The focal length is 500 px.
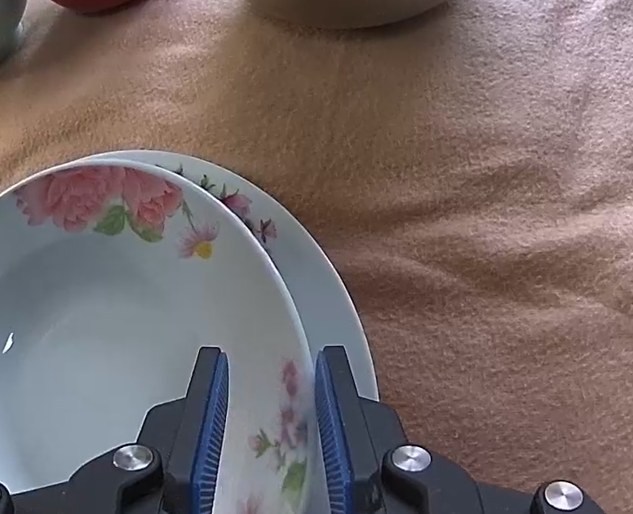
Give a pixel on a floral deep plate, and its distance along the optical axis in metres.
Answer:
[86,342], 0.175 metres

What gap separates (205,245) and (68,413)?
3.48 inches

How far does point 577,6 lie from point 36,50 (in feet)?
1.005

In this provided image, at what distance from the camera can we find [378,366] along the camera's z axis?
0.534 feet

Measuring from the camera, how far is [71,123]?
226 mm

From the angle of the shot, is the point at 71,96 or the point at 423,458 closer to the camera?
the point at 423,458

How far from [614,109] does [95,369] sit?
230 millimetres

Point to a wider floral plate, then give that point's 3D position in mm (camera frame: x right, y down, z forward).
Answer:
(331,293), at (4, 11, 147)

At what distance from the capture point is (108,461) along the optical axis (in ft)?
0.245

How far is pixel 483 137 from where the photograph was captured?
183 mm

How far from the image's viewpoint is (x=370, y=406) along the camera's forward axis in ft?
0.326

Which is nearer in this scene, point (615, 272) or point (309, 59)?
point (615, 272)

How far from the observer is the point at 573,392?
0.484 feet

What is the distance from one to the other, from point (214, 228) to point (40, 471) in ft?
0.398

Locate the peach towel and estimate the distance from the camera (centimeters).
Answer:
(591, 196), 16.8 centimeters

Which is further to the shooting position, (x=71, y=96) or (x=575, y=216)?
(x=71, y=96)

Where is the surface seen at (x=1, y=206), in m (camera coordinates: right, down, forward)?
(-0.124, -0.019, 0.171)

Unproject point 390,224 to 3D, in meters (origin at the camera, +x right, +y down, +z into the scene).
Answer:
(0.027, -0.011, 0.179)

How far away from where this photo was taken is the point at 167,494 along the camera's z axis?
7.3 centimetres

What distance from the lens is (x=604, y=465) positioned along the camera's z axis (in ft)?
0.453
